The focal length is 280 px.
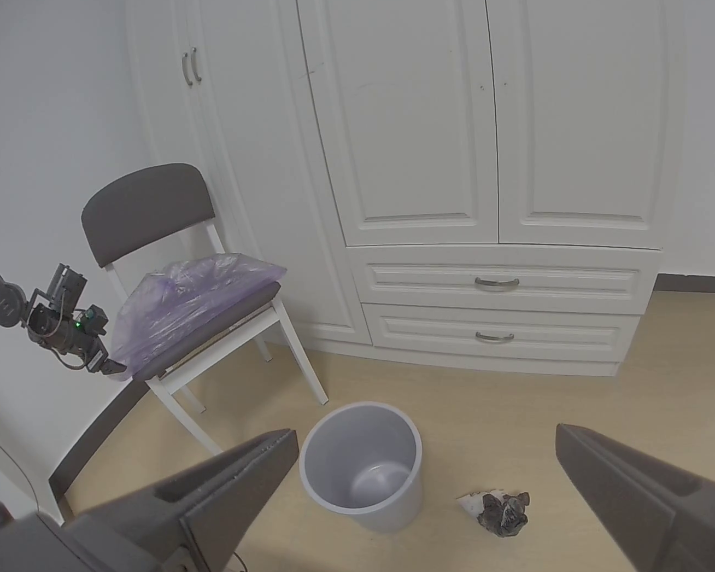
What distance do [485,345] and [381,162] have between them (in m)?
0.577

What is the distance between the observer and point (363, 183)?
2.167 ft

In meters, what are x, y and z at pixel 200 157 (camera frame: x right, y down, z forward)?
(-0.524, -0.406, 0.844)

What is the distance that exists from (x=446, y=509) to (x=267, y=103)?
41.78 inches

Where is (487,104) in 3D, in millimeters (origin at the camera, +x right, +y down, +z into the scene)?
(235, -356, 452)

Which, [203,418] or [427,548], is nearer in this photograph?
[427,548]

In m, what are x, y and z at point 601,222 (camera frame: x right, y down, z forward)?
(0.510, -0.142, 0.452)

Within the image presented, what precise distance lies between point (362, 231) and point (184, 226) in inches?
22.04

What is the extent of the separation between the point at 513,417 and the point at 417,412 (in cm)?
27.5

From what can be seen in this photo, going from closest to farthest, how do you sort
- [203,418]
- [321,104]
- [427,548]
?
[427,548] < [321,104] < [203,418]

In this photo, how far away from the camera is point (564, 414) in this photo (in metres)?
0.597

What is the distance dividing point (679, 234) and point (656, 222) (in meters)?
0.763

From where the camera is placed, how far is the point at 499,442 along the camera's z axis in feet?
1.997

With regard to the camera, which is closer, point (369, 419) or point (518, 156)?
point (518, 156)

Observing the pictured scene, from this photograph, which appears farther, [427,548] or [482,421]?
[482,421]

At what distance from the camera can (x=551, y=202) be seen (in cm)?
48.5

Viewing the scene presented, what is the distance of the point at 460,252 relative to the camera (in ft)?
2.087

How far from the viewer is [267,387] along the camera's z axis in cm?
102.4

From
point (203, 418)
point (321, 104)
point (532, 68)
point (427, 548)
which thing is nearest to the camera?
point (532, 68)

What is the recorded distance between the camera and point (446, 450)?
0.639m

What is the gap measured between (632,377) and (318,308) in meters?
1.061

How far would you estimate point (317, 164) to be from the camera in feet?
2.242

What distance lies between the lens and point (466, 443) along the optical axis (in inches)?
25.19
